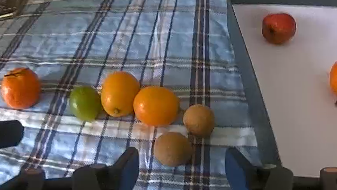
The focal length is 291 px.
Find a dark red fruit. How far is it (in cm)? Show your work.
Position in the image: (278, 28)
Endpoints: (279, 12), (279, 45)
Size in the image = 45 − 12 = 33 px
Physical size ≈ 3.2 cm
Depth = focal length × physical size / size in the image = 291 × 3.2 / 33 = 28.2 cm
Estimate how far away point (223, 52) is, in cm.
28.2
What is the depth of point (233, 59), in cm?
27.5
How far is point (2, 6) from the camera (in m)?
0.390
